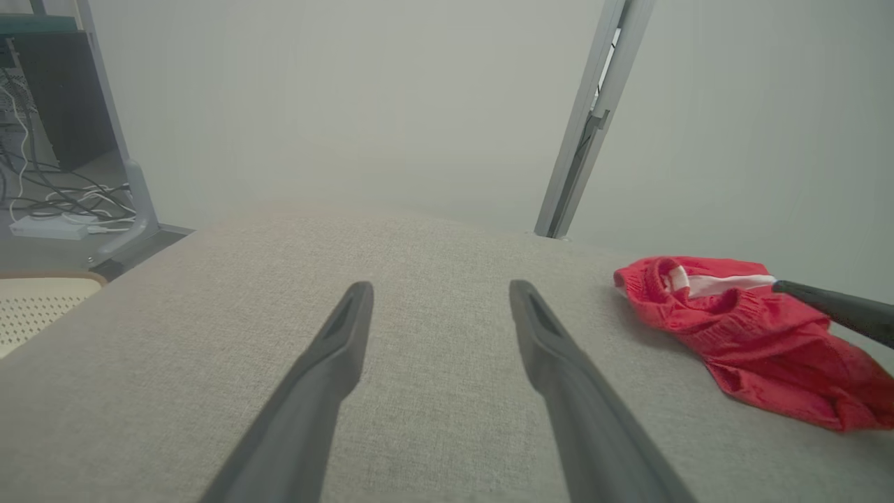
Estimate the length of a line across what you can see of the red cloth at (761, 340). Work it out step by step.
Real size ≈ 8.3 cm
Endpoints: (722, 390), (795, 299)
Size in pixels = √((795 - 722)² + (390 - 299)²) = 117 px
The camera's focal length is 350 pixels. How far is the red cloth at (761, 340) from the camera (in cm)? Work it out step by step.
Distance from the camera = focal length · real size / size in pixels = 350 · 8.3 / 117 = 24.8 cm
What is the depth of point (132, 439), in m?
0.17
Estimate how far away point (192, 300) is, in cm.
26.1
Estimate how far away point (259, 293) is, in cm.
27.4
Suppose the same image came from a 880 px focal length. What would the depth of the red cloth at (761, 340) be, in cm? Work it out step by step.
Distance from the camera = focal length · real size / size in pixels = 880 · 8.3 / 117 = 62.4 cm
